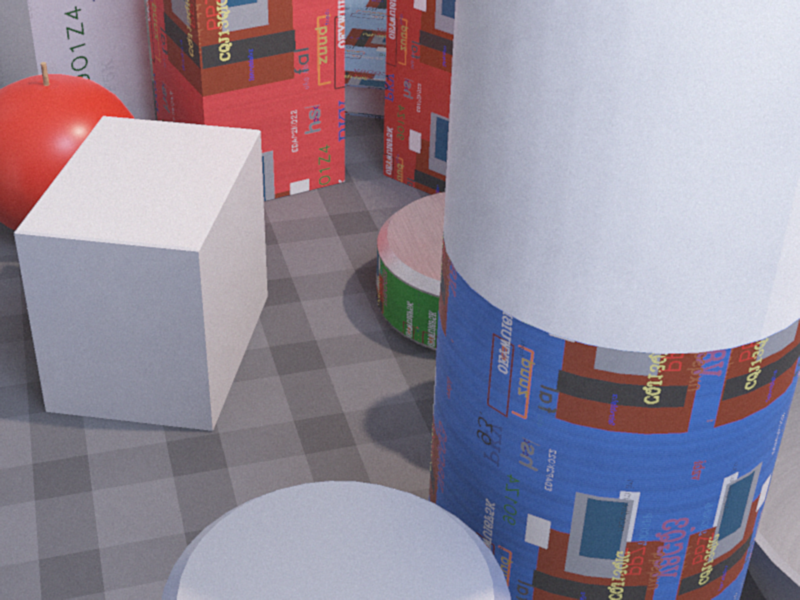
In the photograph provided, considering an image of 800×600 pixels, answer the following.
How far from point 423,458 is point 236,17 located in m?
0.219

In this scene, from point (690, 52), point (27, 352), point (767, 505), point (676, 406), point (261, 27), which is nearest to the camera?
point (690, 52)

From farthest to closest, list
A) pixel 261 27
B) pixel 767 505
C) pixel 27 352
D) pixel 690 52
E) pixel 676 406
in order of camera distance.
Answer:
pixel 261 27 > pixel 27 352 > pixel 767 505 > pixel 676 406 > pixel 690 52

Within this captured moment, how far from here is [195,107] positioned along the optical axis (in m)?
0.572

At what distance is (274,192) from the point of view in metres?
0.605

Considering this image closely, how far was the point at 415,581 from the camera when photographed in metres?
0.262

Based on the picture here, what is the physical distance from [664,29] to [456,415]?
11.5 centimetres

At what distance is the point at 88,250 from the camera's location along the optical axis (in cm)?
42.5

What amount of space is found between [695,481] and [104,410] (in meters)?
0.259

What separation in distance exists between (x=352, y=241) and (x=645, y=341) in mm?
335

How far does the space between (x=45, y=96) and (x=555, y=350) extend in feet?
1.135

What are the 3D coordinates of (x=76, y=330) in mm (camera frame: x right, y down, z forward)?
(-117, 11, 446)

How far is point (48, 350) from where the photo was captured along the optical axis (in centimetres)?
45.3

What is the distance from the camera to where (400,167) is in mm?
619

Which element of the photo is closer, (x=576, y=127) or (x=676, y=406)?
(x=576, y=127)

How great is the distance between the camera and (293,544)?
0.269 meters

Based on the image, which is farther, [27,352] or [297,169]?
[297,169]

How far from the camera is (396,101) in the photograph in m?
0.601

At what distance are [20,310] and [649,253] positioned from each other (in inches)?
13.93

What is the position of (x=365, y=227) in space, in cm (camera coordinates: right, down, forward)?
(-1.6, -3.4, 58.9)

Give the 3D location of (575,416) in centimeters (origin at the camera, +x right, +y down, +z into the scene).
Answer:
(3.8, 2.5, 26.8)

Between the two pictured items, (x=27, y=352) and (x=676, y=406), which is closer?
(x=676, y=406)

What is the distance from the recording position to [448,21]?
1.835 feet
